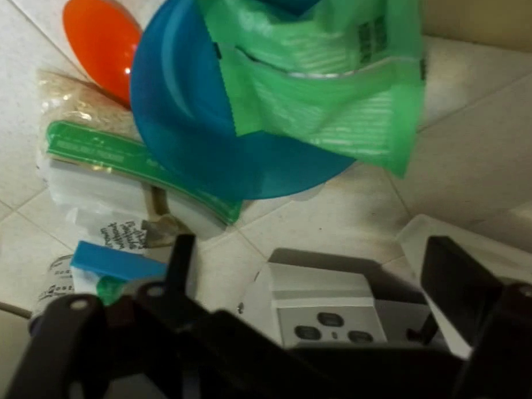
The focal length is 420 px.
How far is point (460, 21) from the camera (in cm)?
21.6
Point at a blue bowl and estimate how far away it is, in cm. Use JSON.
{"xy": [260, 165], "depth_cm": 24.2}
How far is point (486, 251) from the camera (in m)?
0.27
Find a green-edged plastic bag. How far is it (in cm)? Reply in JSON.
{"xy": [321, 68], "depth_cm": 17.4}
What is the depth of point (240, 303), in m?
0.34
